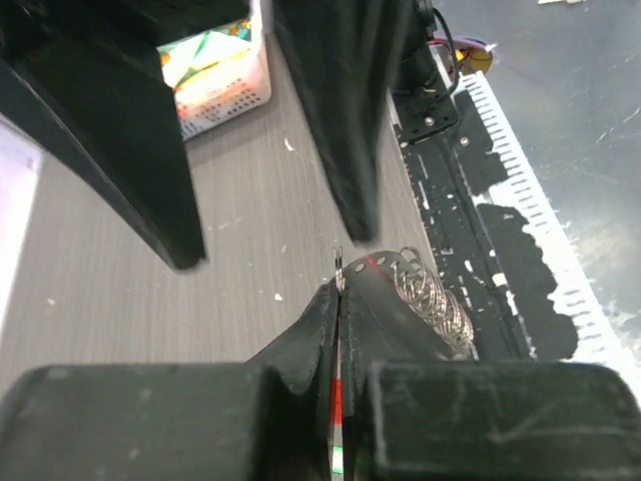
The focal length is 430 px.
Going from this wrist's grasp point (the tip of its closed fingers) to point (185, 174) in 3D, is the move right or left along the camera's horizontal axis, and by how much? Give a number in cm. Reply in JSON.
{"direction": "left", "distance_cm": 5.2}

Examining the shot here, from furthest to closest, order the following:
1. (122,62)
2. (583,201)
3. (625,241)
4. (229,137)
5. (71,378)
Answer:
(229,137) → (583,201) → (625,241) → (122,62) → (71,378)

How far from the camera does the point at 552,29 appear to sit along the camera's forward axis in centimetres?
52.3

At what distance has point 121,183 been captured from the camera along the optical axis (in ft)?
0.404

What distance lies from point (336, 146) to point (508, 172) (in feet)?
1.371

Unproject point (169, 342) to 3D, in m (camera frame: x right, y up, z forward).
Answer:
(-0.195, -0.132, 0.571)

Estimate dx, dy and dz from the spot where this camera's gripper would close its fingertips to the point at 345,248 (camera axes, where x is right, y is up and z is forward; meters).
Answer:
(0.024, 0.010, 0.368)

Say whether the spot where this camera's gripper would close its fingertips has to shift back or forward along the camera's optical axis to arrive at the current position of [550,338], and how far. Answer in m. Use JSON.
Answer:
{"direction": "forward", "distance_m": 0.230}

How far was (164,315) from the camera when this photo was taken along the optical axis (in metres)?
0.594

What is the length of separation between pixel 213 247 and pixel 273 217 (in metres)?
0.097

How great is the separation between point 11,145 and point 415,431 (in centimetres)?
110.3

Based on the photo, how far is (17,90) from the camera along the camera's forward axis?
10.5cm

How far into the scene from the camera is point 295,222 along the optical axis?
56.7cm

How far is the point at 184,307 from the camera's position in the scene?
586 millimetres

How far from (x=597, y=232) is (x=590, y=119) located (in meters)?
0.137

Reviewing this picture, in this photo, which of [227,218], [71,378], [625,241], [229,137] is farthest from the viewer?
[229,137]

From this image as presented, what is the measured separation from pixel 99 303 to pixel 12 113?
0.618 meters

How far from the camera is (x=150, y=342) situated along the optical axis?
1.916 feet

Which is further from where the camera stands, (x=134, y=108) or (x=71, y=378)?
(x=134, y=108)

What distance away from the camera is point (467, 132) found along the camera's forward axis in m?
0.511

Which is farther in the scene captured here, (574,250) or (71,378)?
(574,250)

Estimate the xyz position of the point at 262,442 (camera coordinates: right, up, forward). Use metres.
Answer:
(-0.005, -0.018, 0.040)

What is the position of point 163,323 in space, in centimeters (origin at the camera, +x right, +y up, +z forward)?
(-20.9, -11.1, 58.9)

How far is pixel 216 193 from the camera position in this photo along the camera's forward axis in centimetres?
65.6

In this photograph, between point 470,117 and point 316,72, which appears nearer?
point 316,72

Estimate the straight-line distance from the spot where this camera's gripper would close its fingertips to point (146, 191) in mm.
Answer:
69

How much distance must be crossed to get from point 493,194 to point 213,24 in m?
0.390
